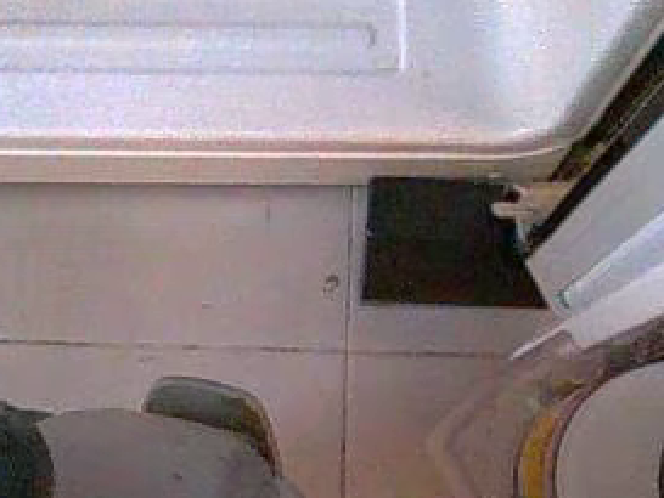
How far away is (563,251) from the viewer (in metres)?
0.457

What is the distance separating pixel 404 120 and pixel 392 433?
0.182 m

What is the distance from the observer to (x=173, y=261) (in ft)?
1.853

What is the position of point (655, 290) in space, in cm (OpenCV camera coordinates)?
(10.8, 1.4, 33.0)

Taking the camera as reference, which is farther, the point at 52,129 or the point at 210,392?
the point at 52,129

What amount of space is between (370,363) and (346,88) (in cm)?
16.3

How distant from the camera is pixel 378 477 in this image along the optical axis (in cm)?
54.5

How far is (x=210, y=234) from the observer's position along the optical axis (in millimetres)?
566

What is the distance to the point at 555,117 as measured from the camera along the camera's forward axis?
0.457 m

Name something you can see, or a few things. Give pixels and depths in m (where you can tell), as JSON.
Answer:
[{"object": "white-lidded jar", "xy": [636, 487]}, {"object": "tiled floor", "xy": [25, 280], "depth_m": 0.561}]

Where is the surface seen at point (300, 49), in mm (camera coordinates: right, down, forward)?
(-14, -89, 464)

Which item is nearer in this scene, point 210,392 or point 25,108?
point 210,392

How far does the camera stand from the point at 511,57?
45.3 cm

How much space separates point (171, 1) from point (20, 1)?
7.0cm

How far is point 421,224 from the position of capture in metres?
0.542

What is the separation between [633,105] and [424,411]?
222 millimetres

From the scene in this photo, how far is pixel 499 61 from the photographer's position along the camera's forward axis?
45.4 centimetres

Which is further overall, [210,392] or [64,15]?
[64,15]
